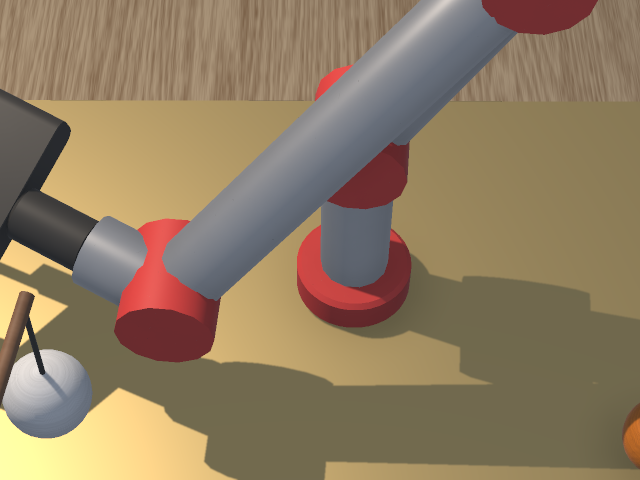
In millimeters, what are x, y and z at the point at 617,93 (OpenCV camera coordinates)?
(473, -233, 2217)

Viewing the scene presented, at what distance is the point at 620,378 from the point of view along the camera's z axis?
1.160 m

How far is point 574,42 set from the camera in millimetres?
2282

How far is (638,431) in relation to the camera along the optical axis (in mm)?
1076

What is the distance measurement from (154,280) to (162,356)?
0.070m

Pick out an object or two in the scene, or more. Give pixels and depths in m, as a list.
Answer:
- ball (47, 394): 0.865 m

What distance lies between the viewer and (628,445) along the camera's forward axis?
1085 millimetres

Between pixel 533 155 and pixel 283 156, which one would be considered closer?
pixel 283 156

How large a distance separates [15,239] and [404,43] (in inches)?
13.62

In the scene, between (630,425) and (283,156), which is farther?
(630,425)

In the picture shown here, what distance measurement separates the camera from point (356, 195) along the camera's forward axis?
41.31 inches

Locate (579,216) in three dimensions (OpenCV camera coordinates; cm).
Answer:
(23.4, -2.1, 126.0)

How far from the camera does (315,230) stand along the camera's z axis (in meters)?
1.204

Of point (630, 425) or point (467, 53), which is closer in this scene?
point (467, 53)

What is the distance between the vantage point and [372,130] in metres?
0.938

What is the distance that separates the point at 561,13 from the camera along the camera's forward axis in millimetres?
882

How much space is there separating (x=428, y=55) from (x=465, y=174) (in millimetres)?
390

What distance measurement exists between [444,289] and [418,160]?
0.477 ft
